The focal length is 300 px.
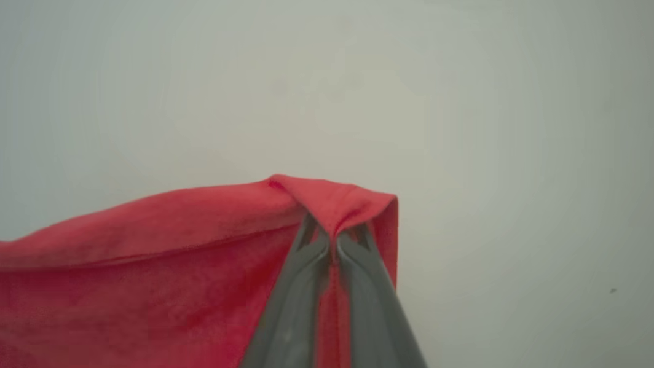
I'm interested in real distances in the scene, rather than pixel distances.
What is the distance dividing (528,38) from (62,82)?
22.71 inches

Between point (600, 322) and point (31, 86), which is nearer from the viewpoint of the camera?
point (600, 322)

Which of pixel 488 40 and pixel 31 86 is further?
pixel 31 86

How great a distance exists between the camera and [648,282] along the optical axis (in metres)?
0.271

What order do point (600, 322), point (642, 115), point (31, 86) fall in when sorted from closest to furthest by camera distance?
point (642, 115) < point (600, 322) < point (31, 86)

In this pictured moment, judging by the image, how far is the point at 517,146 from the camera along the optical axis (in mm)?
290

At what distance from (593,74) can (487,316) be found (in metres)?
0.272

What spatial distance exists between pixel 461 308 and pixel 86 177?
20.90 inches

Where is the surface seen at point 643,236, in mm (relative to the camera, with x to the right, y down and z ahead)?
(318, 53, 268)

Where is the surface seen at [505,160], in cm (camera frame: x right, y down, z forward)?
(18.2, -2.5, 29.4)

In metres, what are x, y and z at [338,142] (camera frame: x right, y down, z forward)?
(0.014, -0.047, 0.337)

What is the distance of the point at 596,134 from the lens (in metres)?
0.270

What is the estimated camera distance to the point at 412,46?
313 millimetres

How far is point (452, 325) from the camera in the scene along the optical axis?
0.332 metres

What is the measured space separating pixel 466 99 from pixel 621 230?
0.673 ft

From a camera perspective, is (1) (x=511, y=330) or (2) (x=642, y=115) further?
(1) (x=511, y=330)

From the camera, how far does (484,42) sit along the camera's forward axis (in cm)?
29.5

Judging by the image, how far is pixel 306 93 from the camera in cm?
34.0

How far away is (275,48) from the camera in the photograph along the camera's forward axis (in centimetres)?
34.6

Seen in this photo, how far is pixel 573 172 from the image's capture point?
279mm

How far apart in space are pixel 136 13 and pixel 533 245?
533mm

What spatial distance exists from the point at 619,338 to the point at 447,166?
0.875 feet

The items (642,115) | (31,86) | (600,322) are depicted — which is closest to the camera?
(642,115)
